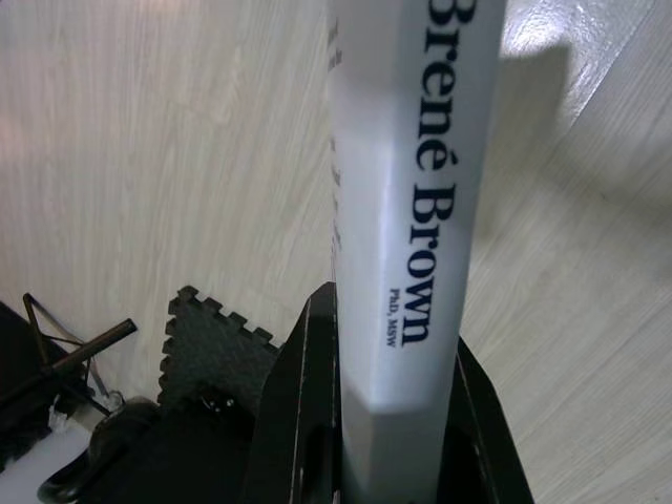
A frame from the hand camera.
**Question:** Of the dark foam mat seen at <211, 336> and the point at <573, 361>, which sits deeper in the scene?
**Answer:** the dark foam mat seen at <211, 336>

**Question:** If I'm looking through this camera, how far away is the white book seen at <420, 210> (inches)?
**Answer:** 2.1 in

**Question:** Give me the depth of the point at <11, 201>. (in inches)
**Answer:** 35.0 in

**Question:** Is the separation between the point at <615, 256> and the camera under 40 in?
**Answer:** yes

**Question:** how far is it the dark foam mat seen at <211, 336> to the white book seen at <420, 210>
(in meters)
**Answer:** 0.762 m

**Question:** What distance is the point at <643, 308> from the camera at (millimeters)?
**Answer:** 462 mm

